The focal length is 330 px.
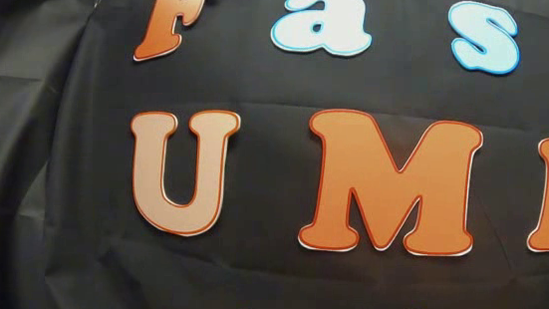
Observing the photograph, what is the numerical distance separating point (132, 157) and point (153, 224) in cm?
20.0

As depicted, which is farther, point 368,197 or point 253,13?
point 253,13

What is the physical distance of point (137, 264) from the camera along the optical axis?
736 mm

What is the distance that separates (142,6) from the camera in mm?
838

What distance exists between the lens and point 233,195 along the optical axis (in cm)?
69.5

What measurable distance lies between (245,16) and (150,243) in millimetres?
689

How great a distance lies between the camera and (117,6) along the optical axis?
2.837 ft

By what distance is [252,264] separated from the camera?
0.674 meters

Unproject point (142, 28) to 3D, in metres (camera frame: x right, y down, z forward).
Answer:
(-0.402, -0.418, 0.821)

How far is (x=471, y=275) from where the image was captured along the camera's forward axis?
578 millimetres

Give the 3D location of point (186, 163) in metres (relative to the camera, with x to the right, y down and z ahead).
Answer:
(-0.209, 0.023, 0.736)

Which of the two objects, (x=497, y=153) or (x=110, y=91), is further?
(x=110, y=91)

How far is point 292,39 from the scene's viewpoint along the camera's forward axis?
0.721 meters

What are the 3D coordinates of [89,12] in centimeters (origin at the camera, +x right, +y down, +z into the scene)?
(-67.4, -56.0, 87.6)

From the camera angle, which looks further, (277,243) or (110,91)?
(110,91)

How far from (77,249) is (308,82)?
2.692 ft

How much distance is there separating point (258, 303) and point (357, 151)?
0.456m

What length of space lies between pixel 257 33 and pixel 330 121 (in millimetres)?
318

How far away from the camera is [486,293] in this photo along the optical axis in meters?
0.561

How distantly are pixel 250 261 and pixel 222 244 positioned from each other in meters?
0.077

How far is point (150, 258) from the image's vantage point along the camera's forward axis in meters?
0.729
